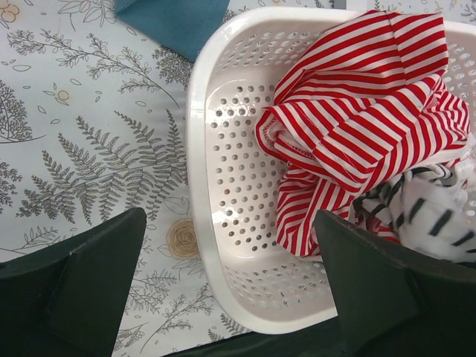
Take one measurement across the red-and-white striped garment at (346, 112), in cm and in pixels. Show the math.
Physical span ≈ 12.5 cm
Endpoints: (304, 54), (393, 175)
Span in pixels = sqrt((393 - 304)^2 + (175 - 54)^2) = 150 px
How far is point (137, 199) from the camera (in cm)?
25.6
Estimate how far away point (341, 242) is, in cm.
11.6
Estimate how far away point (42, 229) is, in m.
0.230
